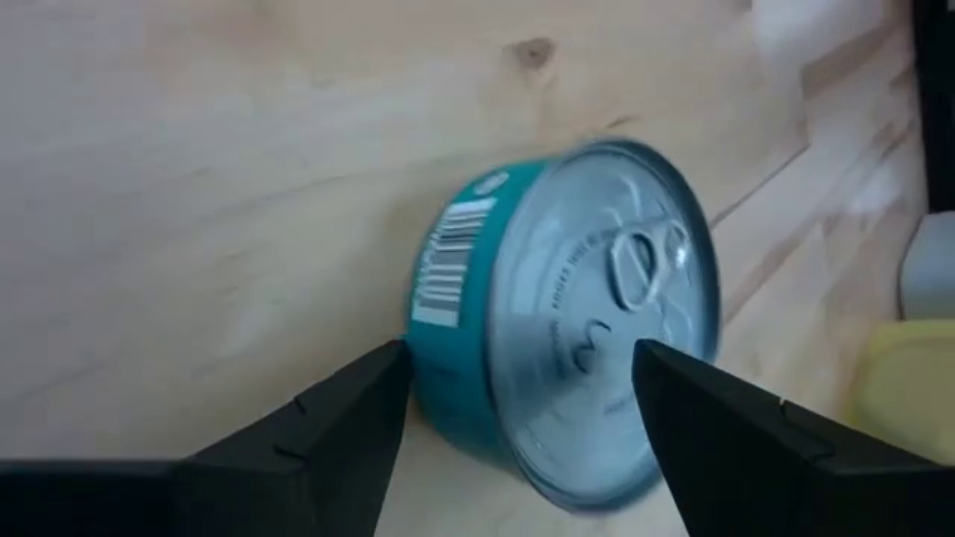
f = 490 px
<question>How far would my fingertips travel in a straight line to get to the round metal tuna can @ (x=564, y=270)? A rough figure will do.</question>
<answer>about 2 cm</answer>
